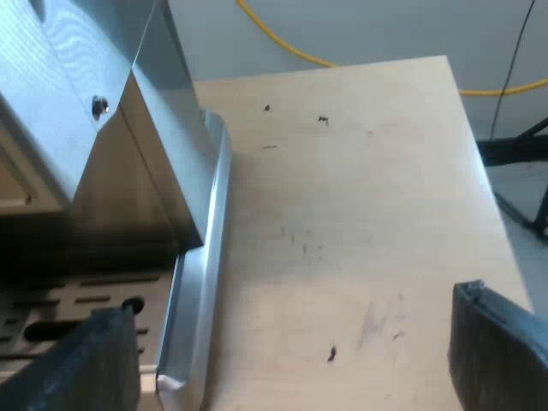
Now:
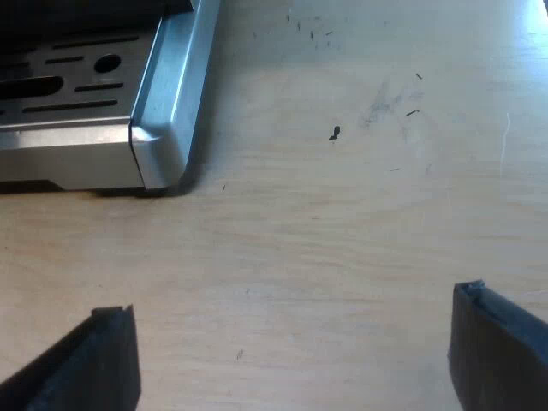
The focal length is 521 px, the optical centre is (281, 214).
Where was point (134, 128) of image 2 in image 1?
[160, 377]
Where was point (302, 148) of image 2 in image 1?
[304, 371]
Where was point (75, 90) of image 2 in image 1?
hidden
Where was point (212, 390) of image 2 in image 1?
out of view
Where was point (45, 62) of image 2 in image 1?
[75, 301]
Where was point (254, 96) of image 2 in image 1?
[258, 312]
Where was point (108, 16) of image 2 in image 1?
[130, 253]
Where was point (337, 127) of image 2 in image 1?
[334, 347]
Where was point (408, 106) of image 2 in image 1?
[394, 328]
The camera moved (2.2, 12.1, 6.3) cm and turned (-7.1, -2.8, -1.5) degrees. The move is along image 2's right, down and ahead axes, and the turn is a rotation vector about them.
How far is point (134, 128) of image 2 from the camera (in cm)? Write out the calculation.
In image 1: (160, 377)
Lens distortion: small
Without the rotation = (160, 377) rotated by (7.1, 2.8, 1.5) degrees = (187, 304)
Disparity in y = 304 - 128 = 176 px
Pixels from centre = 304 - 214 = 90 px
Depth = (focal length × move down - pixels from centre × move ahead) / disparity = (521 × 12.1 - 90 × 6.3) / 176 = (6304.1 - 567) / 176 = 5737.1 / 176 = 32.6 cm
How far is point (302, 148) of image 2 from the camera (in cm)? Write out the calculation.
In image 1: (304, 371)
Lens distortion: small
Without the rotation = (304, 371) rotated by (7.1, 2.8, 1.5) degrees = (325, 304)
Disparity in y = 304 - 148 = 156 px
Pixels from centre = 304 - 214 = 90 px
Depth = (focal length × move down - pixels from centre × move ahead) / disparity = (521 × 12.1 - 90 × 6.3) / 156 = (6304.1 - 567) / 156 = 5737.1 / 156 = 36.8 cm
